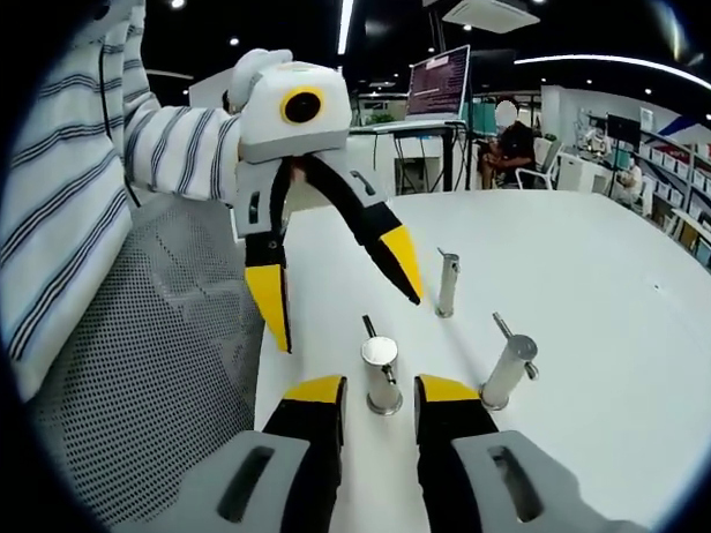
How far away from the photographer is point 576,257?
0.269 meters

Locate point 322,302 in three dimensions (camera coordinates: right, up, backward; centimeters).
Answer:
(-3.6, -3.9, -26.0)

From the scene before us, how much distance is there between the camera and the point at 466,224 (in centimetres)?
39.1

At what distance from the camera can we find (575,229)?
0.349 metres

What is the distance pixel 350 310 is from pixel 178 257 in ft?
0.600

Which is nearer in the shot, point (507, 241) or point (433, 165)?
point (507, 241)

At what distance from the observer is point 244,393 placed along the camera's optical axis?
190 millimetres

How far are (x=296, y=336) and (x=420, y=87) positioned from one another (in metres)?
0.853

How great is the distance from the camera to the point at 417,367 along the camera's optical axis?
0.584 ft

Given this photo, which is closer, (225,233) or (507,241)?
(225,233)

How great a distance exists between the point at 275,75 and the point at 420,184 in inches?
91.88

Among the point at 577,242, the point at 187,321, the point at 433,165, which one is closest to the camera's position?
the point at 187,321

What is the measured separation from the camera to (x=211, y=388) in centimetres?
16.2

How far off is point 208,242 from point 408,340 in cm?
23.1

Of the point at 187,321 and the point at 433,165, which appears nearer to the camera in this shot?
the point at 187,321

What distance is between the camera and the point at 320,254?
351mm

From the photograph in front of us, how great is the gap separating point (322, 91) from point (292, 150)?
4.8 centimetres

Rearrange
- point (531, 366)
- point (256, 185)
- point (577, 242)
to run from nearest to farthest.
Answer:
point (531, 366) → point (256, 185) → point (577, 242)

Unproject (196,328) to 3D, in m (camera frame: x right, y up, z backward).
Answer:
(-0.143, -0.055, -0.181)

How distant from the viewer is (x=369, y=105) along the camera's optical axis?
450.7 cm

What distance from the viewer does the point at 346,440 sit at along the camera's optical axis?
0.437 feet

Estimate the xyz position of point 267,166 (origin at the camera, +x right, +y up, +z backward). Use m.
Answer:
(-0.062, 0.069, -0.153)

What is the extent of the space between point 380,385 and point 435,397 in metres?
0.049
